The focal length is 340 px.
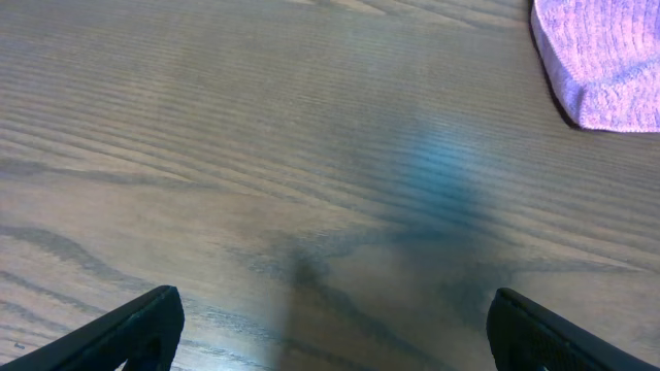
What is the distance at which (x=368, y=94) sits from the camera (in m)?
0.242

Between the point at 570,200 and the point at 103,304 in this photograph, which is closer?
the point at 103,304

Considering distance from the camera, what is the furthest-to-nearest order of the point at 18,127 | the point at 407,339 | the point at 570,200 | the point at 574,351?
the point at 18,127, the point at 570,200, the point at 407,339, the point at 574,351

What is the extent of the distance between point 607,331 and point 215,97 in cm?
27.8

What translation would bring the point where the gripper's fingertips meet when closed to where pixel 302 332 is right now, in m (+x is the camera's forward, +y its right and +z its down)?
(0.080, -0.015, 0.043)

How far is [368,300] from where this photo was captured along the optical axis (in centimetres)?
18.2

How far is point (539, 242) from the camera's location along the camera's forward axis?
19.4 centimetres

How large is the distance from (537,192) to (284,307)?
0.553 ft

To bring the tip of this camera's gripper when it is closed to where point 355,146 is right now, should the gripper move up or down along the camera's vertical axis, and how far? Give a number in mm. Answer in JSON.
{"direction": "up", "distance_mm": 60}

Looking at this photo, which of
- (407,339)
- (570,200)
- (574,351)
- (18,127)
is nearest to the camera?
(574,351)

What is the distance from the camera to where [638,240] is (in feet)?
0.636

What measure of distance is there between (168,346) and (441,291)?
0.462 feet

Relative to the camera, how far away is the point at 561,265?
0.188 m

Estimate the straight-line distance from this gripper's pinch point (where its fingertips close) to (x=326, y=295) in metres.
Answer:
0.091

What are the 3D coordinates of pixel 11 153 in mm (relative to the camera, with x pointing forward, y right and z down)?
(225, -218, -23)

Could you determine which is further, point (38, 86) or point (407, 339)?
point (38, 86)

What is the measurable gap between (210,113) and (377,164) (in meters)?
0.123

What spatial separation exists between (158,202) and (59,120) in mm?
108

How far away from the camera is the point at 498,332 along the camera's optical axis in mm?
90

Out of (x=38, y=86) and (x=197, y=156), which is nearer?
(x=197, y=156)

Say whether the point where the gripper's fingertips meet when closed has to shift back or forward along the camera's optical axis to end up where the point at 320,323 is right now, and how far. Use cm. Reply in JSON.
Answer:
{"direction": "forward", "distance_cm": 8.2}

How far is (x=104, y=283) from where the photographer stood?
18.7 centimetres

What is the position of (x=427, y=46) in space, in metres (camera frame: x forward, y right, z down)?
(0.261, 0.074, -0.109)

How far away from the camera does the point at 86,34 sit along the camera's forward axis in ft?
0.895

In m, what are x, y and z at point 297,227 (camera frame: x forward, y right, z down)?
(0.200, -0.021, 0.024)

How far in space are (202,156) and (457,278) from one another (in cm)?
17.5

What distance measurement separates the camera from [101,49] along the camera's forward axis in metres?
0.265
